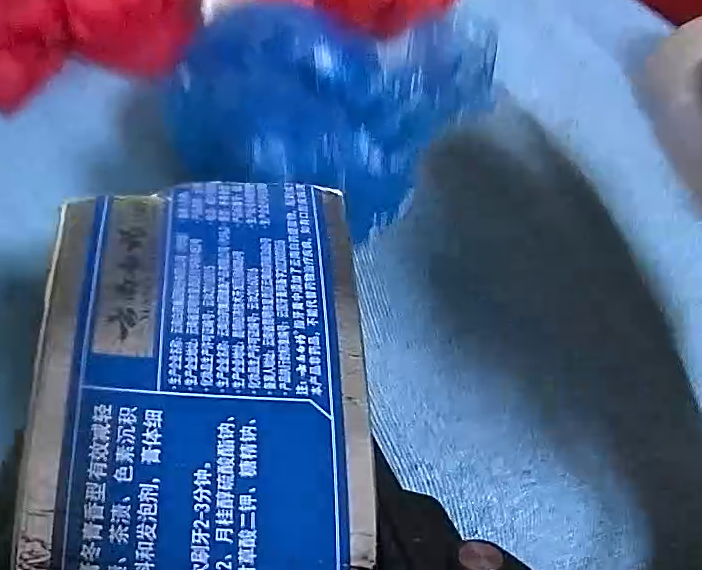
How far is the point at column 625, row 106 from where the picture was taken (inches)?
~12.8 in.
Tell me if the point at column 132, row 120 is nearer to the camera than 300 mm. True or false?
True.
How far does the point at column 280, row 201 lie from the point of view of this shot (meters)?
~0.113 m.
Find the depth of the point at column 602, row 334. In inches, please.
~8.5 in.
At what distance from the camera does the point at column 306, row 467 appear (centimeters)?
~8.7 cm.
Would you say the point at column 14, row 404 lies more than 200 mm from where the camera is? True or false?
False.
